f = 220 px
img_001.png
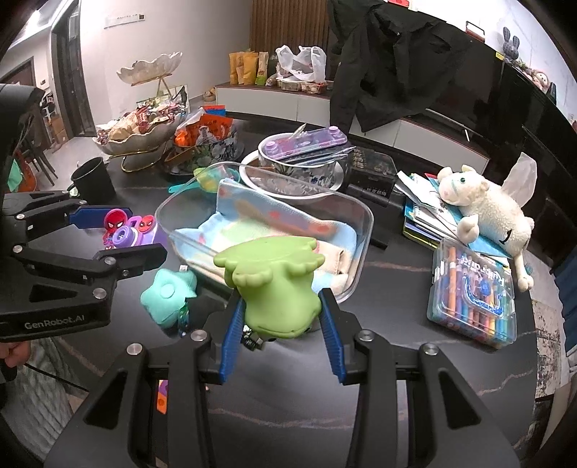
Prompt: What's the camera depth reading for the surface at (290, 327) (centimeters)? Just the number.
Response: 10.0

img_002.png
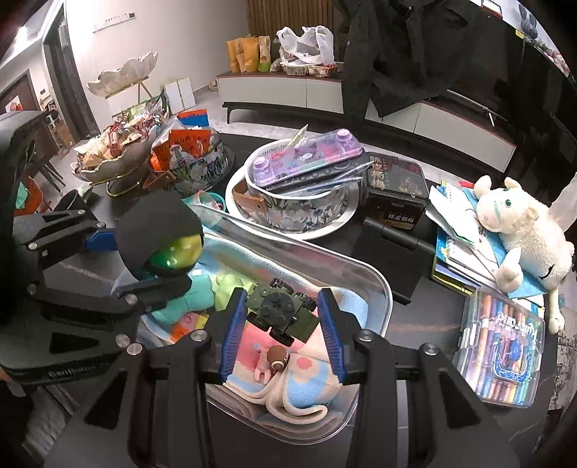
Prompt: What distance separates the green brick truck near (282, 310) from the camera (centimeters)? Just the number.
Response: 11.2

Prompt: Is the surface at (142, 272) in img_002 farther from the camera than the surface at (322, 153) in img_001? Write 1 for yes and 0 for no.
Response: 0

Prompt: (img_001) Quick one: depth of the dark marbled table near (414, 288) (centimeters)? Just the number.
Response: 27.2

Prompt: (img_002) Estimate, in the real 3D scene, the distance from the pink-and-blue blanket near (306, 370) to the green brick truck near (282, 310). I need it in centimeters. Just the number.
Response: 8.8

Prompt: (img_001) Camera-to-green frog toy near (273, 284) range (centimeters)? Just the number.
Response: 10.4

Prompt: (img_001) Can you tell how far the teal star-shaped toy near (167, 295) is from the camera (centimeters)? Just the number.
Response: 22.7

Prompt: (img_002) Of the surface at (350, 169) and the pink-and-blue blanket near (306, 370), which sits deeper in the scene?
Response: surface at (350, 169)

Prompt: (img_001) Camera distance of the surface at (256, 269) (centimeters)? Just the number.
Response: 10.4

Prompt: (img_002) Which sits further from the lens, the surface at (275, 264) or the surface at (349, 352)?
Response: surface at (275, 264)

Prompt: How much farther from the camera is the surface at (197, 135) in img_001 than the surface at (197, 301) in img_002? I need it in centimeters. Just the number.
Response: 17.0

